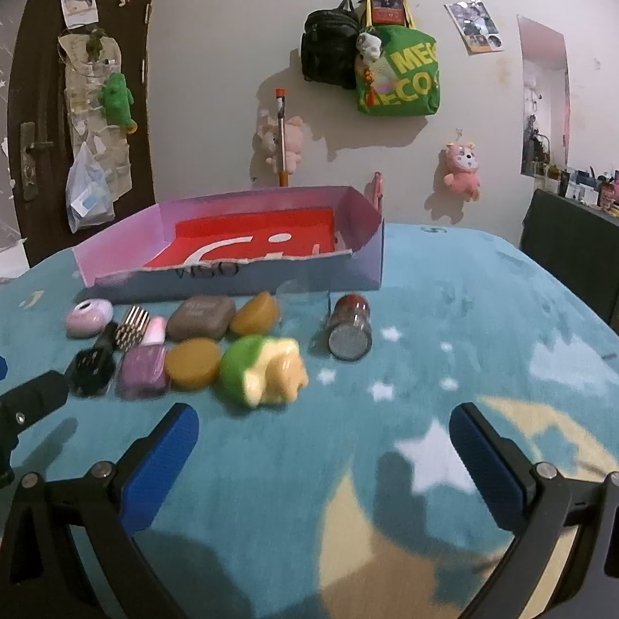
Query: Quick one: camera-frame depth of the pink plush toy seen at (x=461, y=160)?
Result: 1016 mm
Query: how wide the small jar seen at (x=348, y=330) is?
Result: 28 mm
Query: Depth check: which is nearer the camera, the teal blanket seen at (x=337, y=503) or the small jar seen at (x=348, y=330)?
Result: The teal blanket
